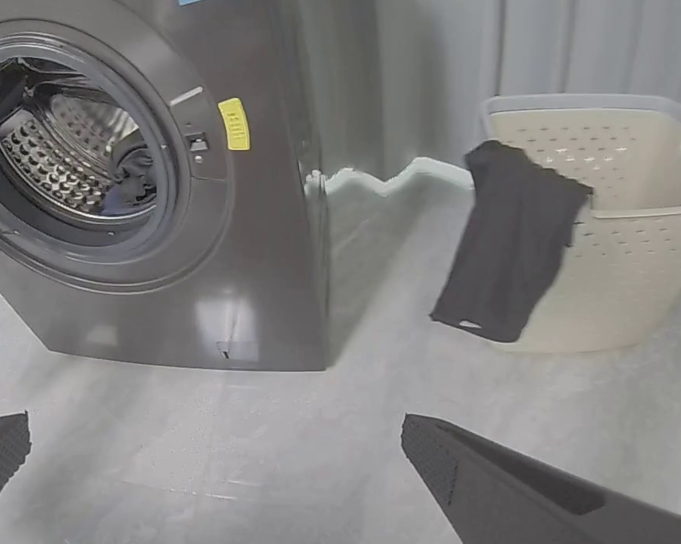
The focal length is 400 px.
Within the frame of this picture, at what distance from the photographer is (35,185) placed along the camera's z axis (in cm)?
49.1

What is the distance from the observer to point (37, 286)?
54.8 cm

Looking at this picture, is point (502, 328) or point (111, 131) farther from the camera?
point (111, 131)

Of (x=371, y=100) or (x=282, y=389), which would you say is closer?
(x=282, y=389)

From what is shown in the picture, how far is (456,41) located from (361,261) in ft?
1.799

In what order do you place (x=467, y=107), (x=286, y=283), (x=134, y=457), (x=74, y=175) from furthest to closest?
(x=467, y=107)
(x=74, y=175)
(x=134, y=457)
(x=286, y=283)

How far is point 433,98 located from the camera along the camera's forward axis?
3.250 ft

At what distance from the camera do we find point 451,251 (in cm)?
91.3

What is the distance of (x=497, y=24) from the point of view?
818 millimetres

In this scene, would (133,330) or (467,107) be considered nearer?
(133,330)

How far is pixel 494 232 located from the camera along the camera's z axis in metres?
0.524

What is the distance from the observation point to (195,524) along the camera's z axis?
1.762 ft

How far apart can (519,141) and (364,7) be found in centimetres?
41.7

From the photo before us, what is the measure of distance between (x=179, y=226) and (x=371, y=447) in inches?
17.57

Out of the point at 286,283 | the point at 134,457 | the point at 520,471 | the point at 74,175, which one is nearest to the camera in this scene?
the point at 520,471

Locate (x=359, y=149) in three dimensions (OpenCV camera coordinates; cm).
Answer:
(5.9, -32.0, 105.5)

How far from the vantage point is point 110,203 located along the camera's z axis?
1.881ft

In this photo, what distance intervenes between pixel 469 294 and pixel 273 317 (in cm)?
28.1

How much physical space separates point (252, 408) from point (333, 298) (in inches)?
10.93

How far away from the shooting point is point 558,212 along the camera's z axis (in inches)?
17.95

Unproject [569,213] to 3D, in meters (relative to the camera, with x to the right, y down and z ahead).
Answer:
(0.262, -0.058, 0.451)

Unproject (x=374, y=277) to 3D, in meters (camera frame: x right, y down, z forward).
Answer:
(0.073, 0.012, 0.873)

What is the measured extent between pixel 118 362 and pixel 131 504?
29.7 cm
